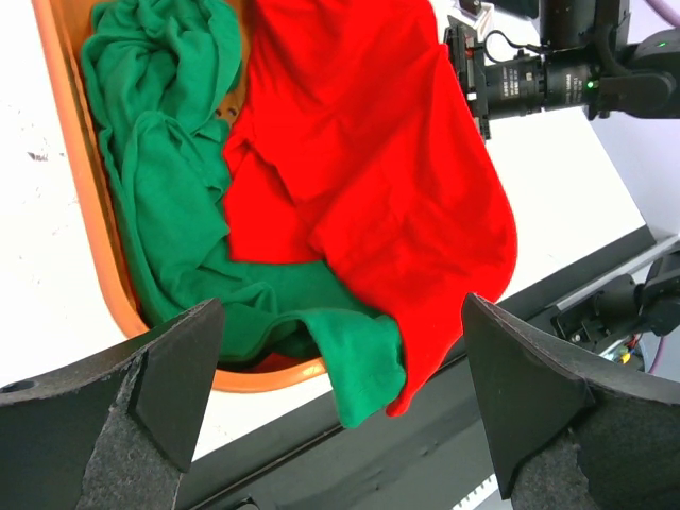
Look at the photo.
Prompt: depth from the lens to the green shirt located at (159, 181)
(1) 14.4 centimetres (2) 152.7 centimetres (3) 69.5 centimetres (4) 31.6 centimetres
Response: (4)

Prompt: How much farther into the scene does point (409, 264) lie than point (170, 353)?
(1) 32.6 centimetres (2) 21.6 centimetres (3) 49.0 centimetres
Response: (2)

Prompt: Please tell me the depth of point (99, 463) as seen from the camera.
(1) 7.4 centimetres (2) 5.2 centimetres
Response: (1)

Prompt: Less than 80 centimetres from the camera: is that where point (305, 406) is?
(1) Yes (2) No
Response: (1)

